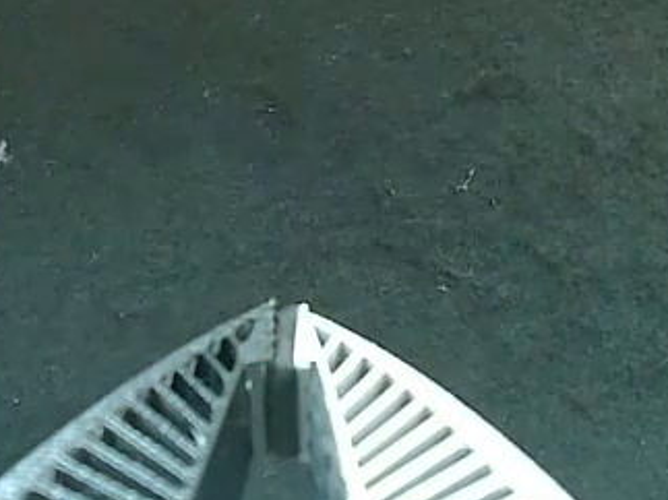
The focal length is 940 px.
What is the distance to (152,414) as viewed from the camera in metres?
0.11

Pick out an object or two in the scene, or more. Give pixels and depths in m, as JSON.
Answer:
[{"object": "table cloth", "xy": [532, 9], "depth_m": 0.263}]

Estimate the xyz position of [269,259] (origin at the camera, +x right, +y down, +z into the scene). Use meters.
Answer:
(-0.017, 0.002, 0.243)

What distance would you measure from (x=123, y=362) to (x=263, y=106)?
77 mm

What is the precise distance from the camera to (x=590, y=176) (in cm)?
24.8

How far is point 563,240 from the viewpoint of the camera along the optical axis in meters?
0.24

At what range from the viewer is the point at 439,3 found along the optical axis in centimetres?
26.4

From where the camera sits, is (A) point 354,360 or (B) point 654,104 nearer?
(A) point 354,360

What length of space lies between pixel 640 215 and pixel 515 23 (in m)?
0.06

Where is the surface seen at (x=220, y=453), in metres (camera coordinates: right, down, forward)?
(-0.013, 0.024, 0.113)

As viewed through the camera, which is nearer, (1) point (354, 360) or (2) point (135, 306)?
(1) point (354, 360)

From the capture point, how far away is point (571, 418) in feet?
0.76

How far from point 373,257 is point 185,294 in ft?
0.16

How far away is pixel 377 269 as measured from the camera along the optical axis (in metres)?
0.24

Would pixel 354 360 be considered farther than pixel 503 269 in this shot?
No

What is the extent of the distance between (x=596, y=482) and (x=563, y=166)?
80 millimetres

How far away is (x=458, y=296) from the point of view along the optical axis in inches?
9.45

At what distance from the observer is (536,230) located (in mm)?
244
